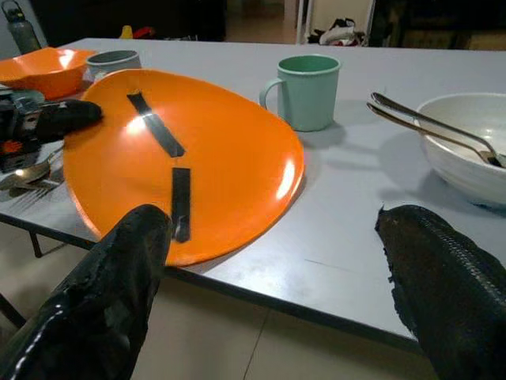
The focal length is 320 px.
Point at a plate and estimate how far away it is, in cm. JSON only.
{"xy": [243, 157], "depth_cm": 34.3}
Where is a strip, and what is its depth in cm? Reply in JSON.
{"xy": [168, 142], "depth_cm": 33.8}
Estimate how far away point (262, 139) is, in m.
0.357
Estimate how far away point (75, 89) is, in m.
0.611
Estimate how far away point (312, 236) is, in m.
0.277
